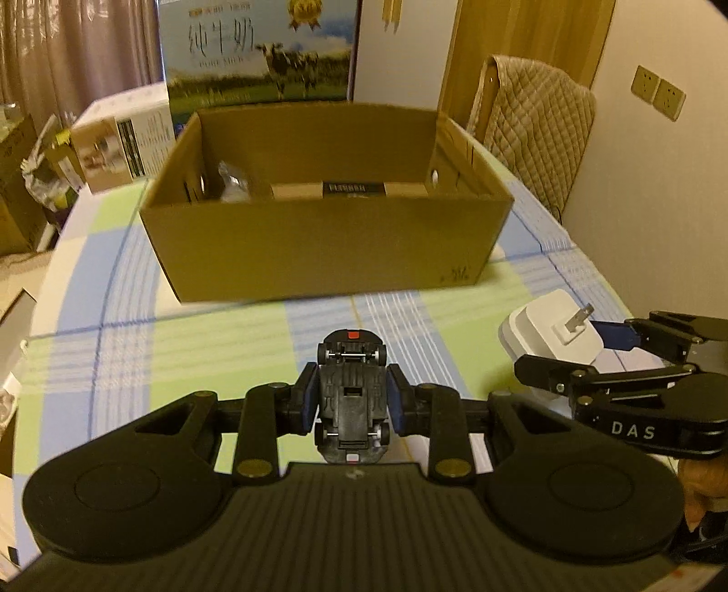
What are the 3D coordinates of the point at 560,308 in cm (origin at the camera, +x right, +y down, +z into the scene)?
(13.2, 1.2, 19.0)

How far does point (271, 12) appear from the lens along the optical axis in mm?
330

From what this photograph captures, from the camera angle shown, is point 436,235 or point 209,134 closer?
point 436,235

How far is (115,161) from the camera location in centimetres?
42.3

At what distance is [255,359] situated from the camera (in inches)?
12.03

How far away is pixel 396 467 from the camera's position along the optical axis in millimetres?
61

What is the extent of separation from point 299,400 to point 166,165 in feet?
0.941

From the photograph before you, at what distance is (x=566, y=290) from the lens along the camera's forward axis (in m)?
0.397

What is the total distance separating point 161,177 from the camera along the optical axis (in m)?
0.268

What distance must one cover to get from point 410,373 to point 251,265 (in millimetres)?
179

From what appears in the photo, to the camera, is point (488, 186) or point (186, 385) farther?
point (488, 186)

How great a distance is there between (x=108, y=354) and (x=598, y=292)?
2.048ft

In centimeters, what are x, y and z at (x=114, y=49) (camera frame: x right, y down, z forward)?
(-102.7, -102.4, 89.2)

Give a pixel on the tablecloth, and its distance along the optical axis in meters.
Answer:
(191, 346), 0.307 meters

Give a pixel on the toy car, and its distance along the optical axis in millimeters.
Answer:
[351, 395], 144 millimeters

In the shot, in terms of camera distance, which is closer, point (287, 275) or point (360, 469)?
point (360, 469)

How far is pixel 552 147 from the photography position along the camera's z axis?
2.536 ft

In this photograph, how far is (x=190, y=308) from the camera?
1.096ft

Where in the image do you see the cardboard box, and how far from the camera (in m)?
(319, 246), 0.297 m

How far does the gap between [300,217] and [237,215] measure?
0.051 metres
